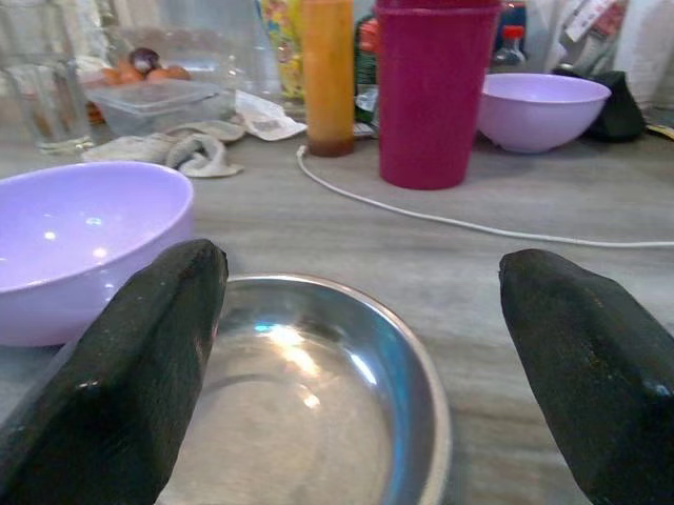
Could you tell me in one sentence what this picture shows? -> A gripper's two dark fingers reach over a greyish table holding a shiny metal bowl, two lilac bowls, a dark pink container and assorted items in the background.
Which is the more faraway one, pixel (146, 449) or pixel (164, 54)? Return JSON. -> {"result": "pixel (164, 54)"}
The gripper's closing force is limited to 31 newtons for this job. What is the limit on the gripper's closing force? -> 31 newtons
What depth would a depth sensor at the camera report for the steel bowl at (305, 410)? (in millimetres) Roughly is fine. Return JSON. -> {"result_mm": 184}
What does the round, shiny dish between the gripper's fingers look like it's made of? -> It appears to be made of metal.
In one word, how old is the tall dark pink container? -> Unknown
At what distance from the camera does the lilac bowl at (74, 242) appear? (in millimetres) Roughly is fine. Return JSON. -> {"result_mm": 269}
distance from camera to pixel (159, 81)? (in millimetres) Roughly is fine. Return JSON. -> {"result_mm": 578}
